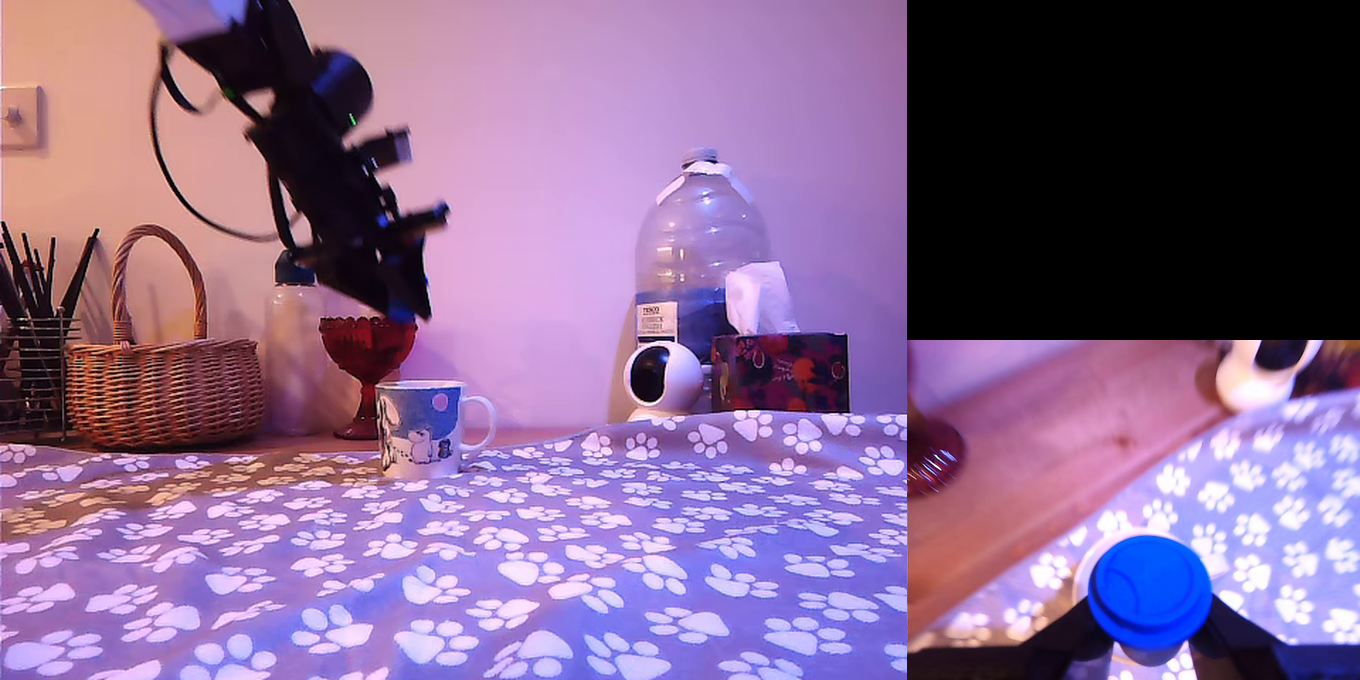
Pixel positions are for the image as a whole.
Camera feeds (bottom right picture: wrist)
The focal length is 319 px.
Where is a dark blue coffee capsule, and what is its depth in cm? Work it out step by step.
Position in the image: (1150, 592)
Edge pixels: (1105, 553), (1195, 631)
Span in the image = sqrt((1195 - 1105)^2 + (631 - 553)^2) = 119 px
True span: about 3.2 cm
Distance from the camera = focal length * true span / span in the image = 319 * 3.2 / 119 = 8.6 cm
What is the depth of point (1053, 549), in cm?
28.1
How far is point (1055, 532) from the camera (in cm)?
29.1
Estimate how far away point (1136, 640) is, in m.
0.080
